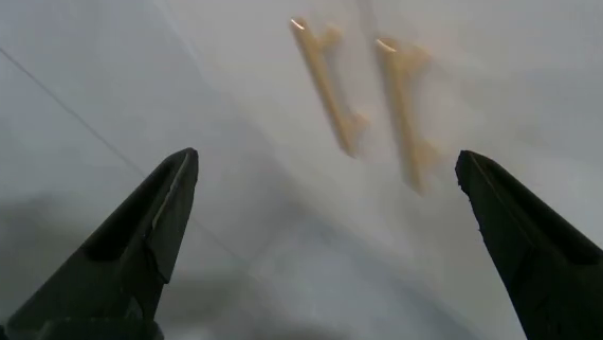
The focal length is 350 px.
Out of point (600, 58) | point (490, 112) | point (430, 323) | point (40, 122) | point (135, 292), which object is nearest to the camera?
point (135, 292)

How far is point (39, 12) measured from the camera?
440 mm

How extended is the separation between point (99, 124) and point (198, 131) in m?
0.164

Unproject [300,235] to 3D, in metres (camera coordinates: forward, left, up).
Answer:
(0.977, 0.002, -0.183)

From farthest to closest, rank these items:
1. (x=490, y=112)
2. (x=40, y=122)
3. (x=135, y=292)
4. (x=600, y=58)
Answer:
1. (x=40, y=122)
2. (x=490, y=112)
3. (x=600, y=58)
4. (x=135, y=292)

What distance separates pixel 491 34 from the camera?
173 millimetres

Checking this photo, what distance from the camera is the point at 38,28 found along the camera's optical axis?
17.59 inches

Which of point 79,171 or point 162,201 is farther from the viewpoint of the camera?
point 79,171

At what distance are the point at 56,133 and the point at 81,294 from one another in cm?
55.9

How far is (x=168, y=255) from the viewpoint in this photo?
0.328ft

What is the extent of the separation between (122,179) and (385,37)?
548mm

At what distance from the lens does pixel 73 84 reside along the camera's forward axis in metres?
0.500

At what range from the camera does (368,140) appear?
0.361 metres

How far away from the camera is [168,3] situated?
47.1 centimetres

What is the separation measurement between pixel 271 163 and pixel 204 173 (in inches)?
6.22

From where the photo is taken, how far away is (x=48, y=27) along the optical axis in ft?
1.480

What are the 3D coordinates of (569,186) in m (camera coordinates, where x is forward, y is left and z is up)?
(0.216, -0.169, -0.011)

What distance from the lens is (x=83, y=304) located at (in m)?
0.070

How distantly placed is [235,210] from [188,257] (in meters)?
0.151

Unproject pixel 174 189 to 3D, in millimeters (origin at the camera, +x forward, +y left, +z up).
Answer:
(104, 38, -6)

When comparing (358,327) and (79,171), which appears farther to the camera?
(358,327)

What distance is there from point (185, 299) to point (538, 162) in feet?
2.722

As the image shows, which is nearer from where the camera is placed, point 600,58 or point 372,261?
point 600,58
